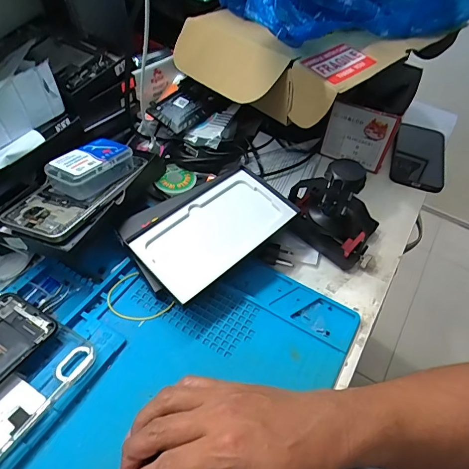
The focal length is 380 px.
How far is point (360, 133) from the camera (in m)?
0.531
